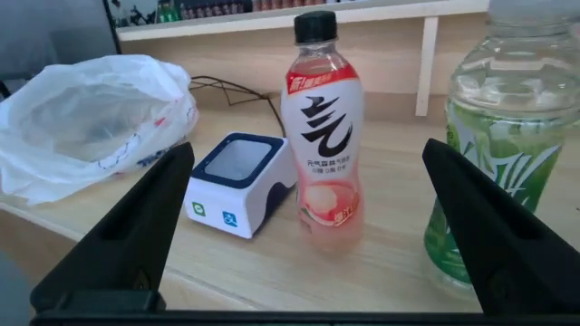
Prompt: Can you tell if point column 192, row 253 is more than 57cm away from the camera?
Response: no

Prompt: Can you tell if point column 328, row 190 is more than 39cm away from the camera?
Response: no

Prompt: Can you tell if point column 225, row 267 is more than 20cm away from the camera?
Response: yes

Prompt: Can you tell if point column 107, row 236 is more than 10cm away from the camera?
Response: no

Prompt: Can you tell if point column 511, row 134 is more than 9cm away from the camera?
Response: yes

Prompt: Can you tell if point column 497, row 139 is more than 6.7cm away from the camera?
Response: yes

